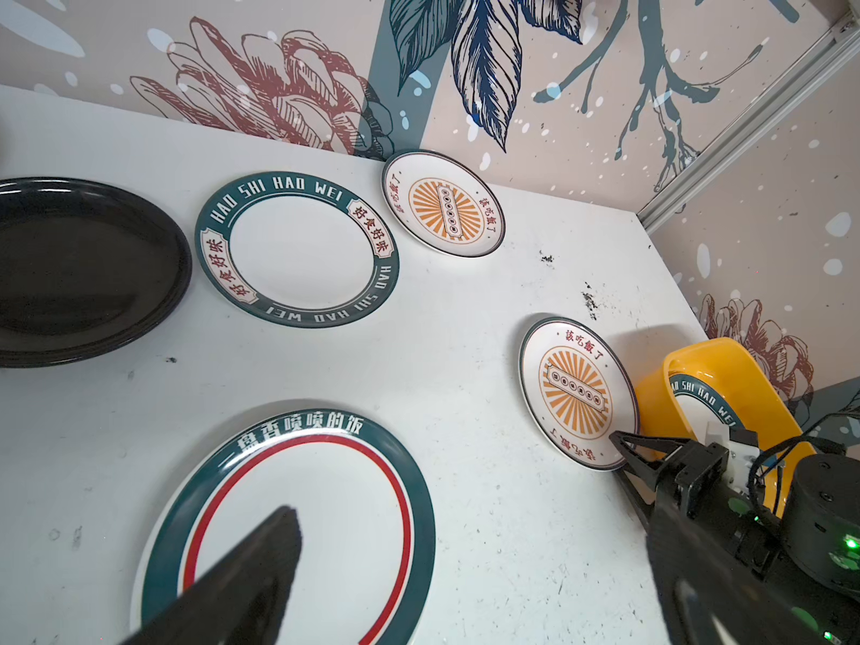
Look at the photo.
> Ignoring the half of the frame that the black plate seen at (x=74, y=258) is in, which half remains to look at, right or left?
right
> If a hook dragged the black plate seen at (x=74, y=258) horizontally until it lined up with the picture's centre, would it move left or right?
right
